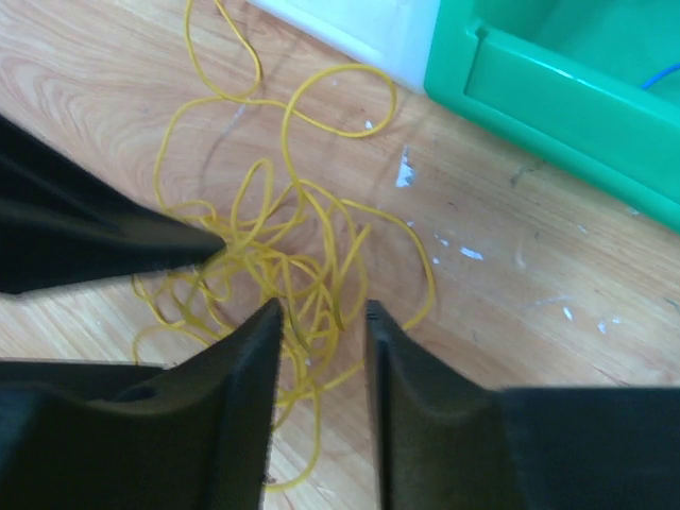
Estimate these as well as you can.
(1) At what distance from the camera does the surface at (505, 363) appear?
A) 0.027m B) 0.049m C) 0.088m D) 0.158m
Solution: D
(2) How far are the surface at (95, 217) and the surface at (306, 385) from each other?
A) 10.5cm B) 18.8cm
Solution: A
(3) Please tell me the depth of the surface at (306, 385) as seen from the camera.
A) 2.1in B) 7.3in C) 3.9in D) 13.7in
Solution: B
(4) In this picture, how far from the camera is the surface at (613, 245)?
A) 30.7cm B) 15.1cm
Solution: B
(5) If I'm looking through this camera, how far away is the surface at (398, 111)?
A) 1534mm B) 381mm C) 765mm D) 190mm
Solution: D
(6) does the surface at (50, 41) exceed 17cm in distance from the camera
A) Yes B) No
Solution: A
